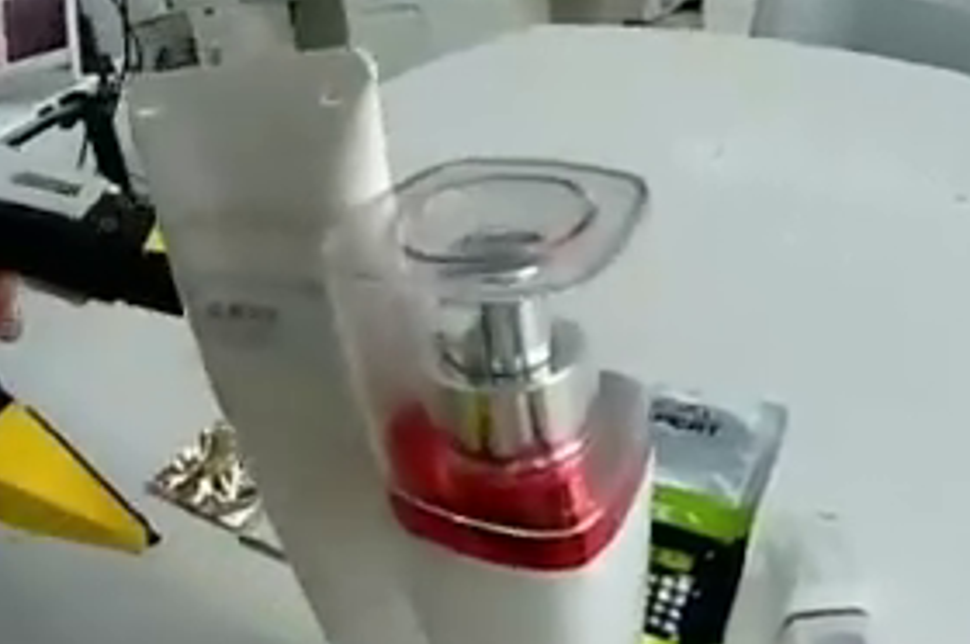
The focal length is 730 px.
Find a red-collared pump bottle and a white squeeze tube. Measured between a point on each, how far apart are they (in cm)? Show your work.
Red-collared pump bottle: at (510, 441), depth ≈ 10.2 cm
White squeeze tube: at (258, 150), depth ≈ 10.1 cm
Offset across the image ≈ 5.8 cm
Depth offset = 10.2 − 10.1 = 0.1 cm
Straight-line distance = √(offset across the image² + depth offset²) = √(5.8² + 0.1²) = 5.8 cm
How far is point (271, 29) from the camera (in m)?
3.28
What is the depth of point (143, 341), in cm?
40.8
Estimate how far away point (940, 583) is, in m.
0.22
